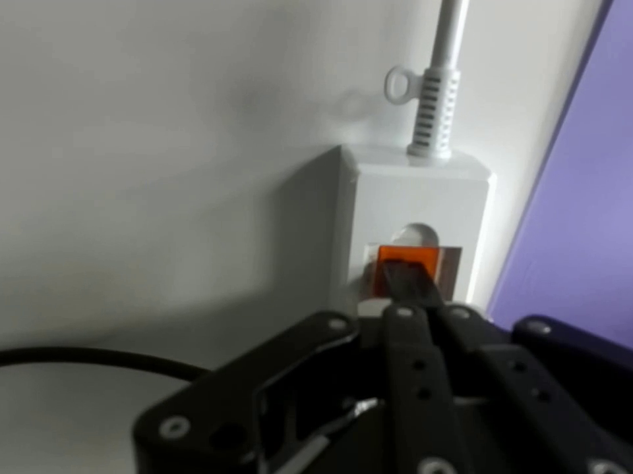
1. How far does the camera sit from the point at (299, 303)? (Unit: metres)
About 0.215 metres.
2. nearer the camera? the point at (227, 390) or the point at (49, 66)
The point at (227, 390).
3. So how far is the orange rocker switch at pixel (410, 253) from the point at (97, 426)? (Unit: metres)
About 0.180 metres.
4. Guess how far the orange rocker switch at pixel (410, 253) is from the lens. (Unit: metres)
About 0.165 metres.
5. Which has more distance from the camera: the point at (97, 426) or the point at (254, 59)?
The point at (97, 426).
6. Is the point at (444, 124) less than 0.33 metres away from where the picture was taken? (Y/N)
Y.
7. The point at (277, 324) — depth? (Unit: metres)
About 0.219 metres.
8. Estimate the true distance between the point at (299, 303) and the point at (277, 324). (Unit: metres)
About 0.015 metres.
